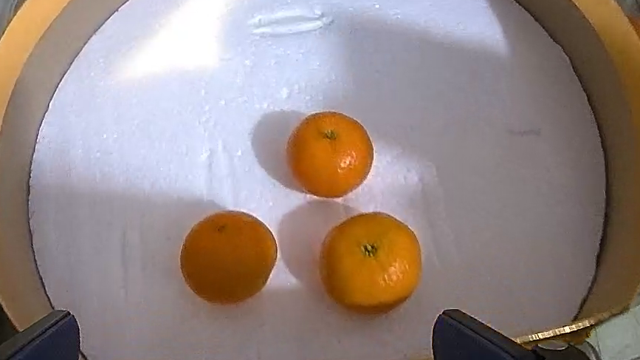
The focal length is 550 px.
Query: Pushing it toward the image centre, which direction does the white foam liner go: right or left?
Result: Right
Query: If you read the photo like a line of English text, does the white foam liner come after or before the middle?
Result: Before
